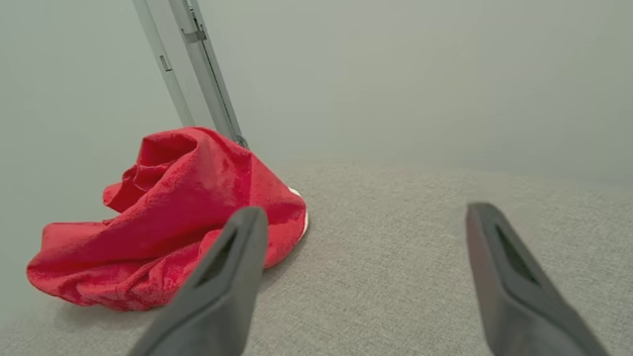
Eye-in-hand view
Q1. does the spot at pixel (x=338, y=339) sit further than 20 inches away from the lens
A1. No.

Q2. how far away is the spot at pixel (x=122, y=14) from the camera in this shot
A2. The depth is 1.08 metres.

